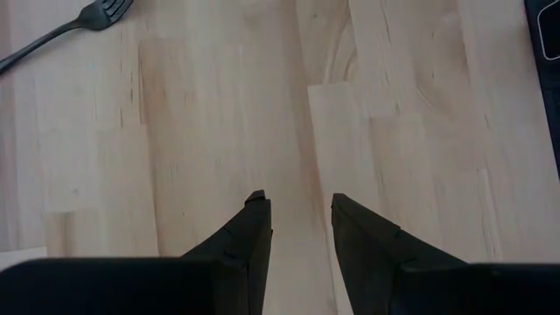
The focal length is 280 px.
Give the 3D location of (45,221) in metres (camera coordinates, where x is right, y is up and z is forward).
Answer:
(-0.196, -0.050, 0.231)

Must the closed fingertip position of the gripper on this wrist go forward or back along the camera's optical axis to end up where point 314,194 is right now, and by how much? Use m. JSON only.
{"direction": "forward", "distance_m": 0.122}

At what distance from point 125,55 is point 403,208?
0.878ft

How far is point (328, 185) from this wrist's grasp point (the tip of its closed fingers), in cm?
12.6

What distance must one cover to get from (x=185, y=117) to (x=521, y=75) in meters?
0.287

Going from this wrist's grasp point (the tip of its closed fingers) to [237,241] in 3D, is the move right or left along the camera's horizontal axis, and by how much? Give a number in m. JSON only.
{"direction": "left", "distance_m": 0.021}

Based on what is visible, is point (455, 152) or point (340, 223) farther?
point (455, 152)

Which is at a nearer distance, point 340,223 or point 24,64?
point 340,223

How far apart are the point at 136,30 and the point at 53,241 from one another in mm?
190

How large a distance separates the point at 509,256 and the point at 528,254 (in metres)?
0.016

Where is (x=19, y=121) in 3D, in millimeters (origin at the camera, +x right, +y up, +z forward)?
(-223, 34, 238)

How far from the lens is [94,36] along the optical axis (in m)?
0.243

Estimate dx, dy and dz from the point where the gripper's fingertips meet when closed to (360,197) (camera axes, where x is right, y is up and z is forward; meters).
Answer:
(0.054, -0.011, 0.122)

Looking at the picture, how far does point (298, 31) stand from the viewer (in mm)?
242

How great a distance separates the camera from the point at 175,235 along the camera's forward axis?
230 millimetres

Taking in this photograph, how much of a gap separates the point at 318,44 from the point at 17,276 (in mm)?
244

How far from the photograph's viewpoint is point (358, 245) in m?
0.080

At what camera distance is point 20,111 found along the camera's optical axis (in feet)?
0.782

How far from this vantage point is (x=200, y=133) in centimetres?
23.6

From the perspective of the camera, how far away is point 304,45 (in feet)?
0.790

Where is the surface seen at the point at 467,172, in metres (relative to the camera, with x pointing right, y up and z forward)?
(0.154, -0.010, 0.232)

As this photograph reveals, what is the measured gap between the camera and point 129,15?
0.800ft

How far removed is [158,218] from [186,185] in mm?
35

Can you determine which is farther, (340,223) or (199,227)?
(199,227)

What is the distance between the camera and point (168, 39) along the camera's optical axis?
24.2cm
